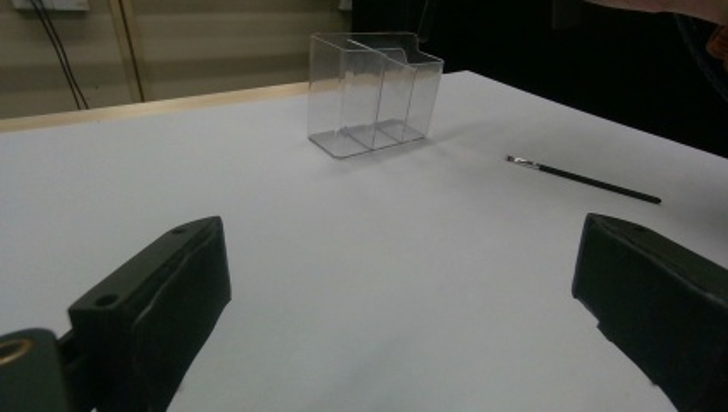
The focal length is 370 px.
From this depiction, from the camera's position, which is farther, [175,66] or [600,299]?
[175,66]

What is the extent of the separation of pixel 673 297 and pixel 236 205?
257 mm

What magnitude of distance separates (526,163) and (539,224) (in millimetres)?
108

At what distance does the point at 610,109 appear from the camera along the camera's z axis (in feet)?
2.852

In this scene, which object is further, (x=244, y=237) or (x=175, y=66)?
(x=175, y=66)

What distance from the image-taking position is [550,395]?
18.0 cm

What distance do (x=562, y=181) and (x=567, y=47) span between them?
722mm

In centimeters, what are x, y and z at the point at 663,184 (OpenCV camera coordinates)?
(32.1, -2.2, 39.3)

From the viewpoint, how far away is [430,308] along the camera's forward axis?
21.6cm

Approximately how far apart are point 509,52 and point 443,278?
1003mm

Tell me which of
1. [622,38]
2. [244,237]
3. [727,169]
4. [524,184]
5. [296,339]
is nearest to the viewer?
[296,339]

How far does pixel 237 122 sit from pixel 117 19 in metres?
1.170

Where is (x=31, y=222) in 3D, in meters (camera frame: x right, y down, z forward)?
(-0.211, 0.011, 0.235)

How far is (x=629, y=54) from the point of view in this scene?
0.814 m

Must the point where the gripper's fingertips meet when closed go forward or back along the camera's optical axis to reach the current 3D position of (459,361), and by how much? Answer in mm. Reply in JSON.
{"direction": "forward", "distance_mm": 77}

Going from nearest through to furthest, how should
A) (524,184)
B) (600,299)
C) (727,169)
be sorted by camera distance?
1. (600,299)
2. (524,184)
3. (727,169)

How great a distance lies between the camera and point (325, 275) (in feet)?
0.746

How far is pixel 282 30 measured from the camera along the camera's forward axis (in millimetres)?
1597

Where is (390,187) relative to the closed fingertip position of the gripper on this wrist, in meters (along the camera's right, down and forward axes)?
(0.013, -0.022, 0.208)

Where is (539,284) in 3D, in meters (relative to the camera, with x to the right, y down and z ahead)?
(0.117, 0.052, 0.244)

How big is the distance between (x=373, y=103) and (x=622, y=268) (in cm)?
28.7

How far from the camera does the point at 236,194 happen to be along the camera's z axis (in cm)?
28.6

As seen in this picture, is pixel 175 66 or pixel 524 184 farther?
pixel 175 66

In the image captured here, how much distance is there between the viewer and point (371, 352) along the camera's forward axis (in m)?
0.188

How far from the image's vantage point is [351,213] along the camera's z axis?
0.283 metres

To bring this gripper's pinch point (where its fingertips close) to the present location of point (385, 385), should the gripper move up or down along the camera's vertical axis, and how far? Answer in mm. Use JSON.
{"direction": "down", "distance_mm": 78}

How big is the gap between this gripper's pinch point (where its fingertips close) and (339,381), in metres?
0.099
